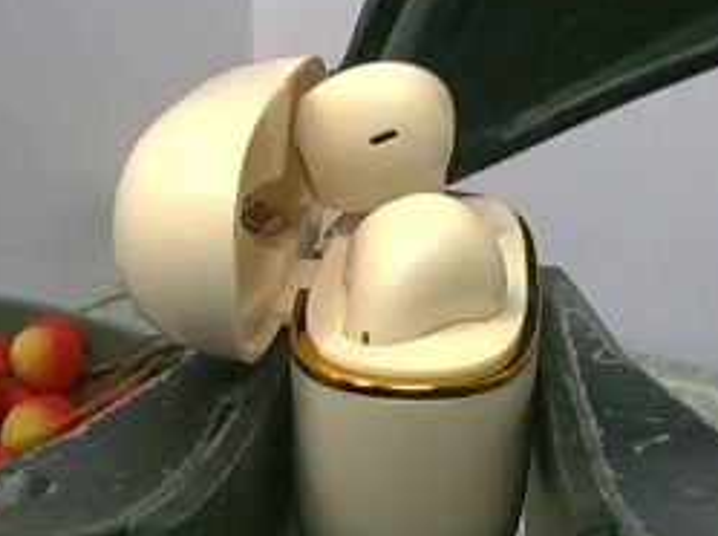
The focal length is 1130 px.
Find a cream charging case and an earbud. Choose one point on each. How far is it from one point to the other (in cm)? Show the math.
Cream charging case: at (410, 433), depth ≈ 9.4 cm
Earbud: at (422, 263), depth ≈ 9.9 cm
Offset across the image ≈ 1.4 cm
Depth offset = 9.9 − 9.4 = 0.5 cm
Straight-line distance = √(offset across the image² + depth offset²) = √(1.4² + 0.5²) = 1.5 cm
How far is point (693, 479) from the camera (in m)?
0.081
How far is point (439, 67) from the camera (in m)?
0.129
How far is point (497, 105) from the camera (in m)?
0.131
